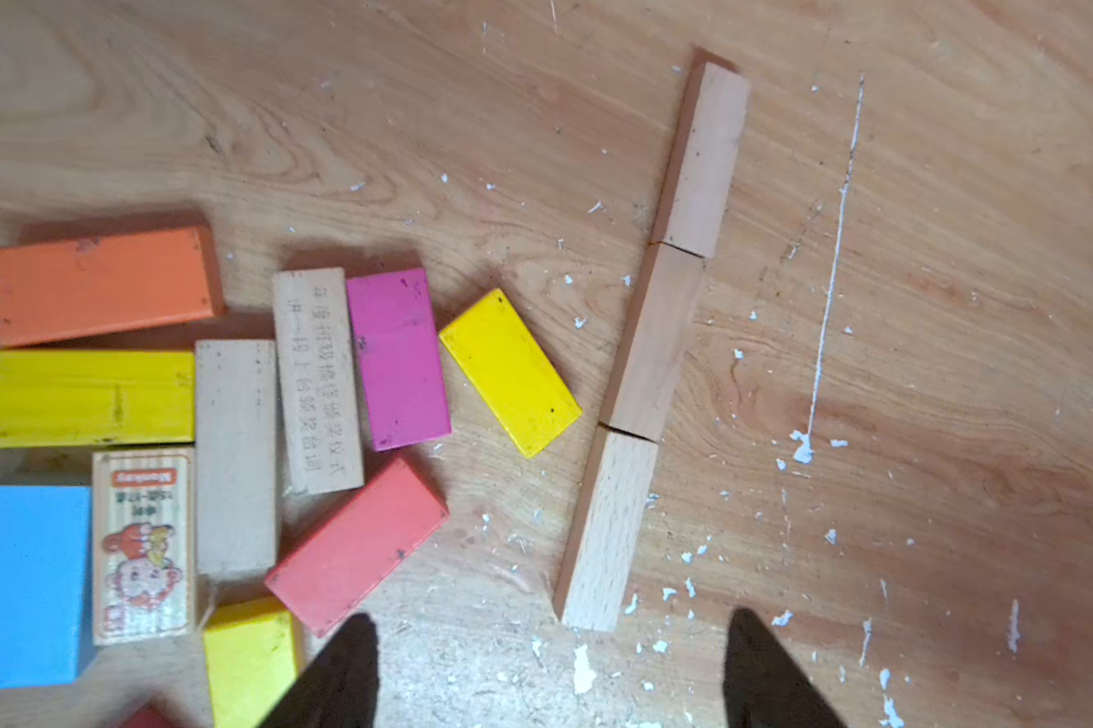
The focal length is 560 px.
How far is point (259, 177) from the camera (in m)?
0.206
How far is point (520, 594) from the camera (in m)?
0.234
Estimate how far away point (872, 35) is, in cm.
27.7
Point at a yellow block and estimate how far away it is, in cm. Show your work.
Position in the image: (510, 372)
Edge pixels: (467, 311), (558, 436)
Size in the image = √((558 - 467)² + (436 - 311)²) = 155 px
True size ≈ 5.9 cm
Depth = focal length × true size / size in the image = 560 × 5.9 / 155 = 21.3 cm
